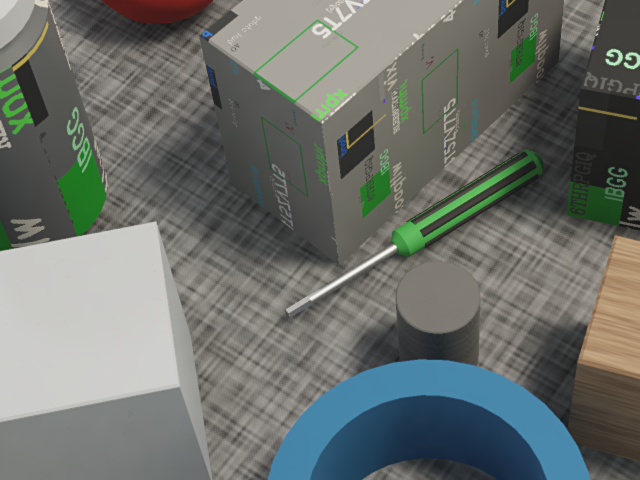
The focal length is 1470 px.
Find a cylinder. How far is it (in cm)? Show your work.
Location: (438, 314)
Edge pixels: (396, 313), (479, 313)
Span in pixels = 479 − 396 = 83 px
Real span ≈ 2.8 cm
Depth = focal length × real span / span in pixels = 1470 × 2.8 / 83 = 49.6 cm
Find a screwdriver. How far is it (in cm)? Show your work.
Location: (442, 218)
Edge pixels: (286, 314), (540, 157)
Span in pixels = √((540 − 286)² + (314 − 157)²) = 299 px
Real span ≈ 11.7 cm
Depth = focal length × real span / span in pixels = 1470 × 11.7 / 299 = 57.5 cm
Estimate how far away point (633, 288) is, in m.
0.48
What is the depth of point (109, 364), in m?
0.46
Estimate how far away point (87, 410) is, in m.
0.45
